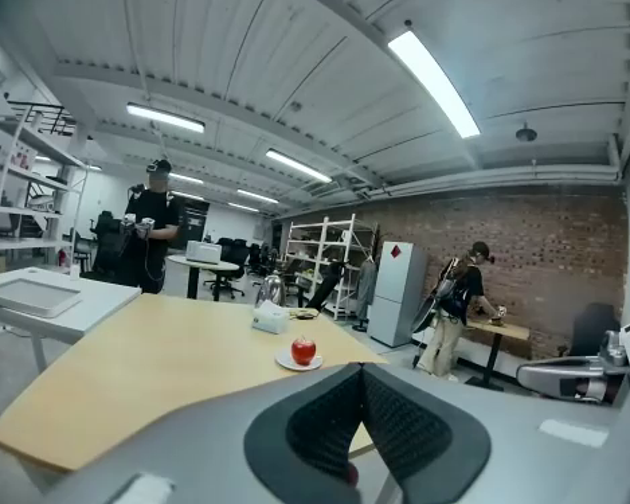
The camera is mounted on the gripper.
How far away from the viewer does the point at (351, 284) sit?

12.8 feet

Guess how far the desk at (495, 329) is from the lens.

4.4 feet

Guess how far the apple at (304, 352) is from the lens.

1.9 feet

Can you tell me whether the point at (442, 94) or the point at (402, 143) is closer to the camera?

the point at (442, 94)

Which is closest to the camera between the point at (243, 175) and the point at (499, 128)?

the point at (499, 128)

As seen in the photo, which lies farther from the camera: the point at (378, 180) or the point at (546, 268)?

the point at (378, 180)

